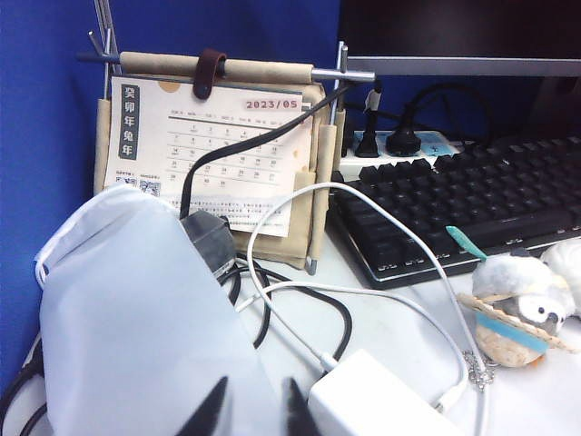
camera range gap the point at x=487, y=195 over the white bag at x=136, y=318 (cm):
16.0
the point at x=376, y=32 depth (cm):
35.4
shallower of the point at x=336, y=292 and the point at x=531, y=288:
point at x=531, y=288
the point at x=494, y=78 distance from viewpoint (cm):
52.5
